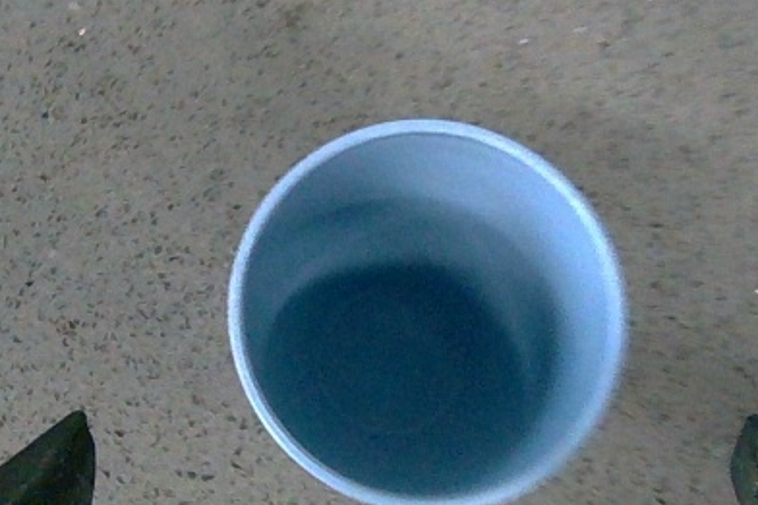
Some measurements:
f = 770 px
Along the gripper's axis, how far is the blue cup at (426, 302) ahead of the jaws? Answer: 5.4 in along the approach axis.
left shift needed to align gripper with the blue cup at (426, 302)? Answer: no
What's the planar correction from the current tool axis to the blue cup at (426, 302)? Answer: It's 0.8 in right and 2.5 in down.
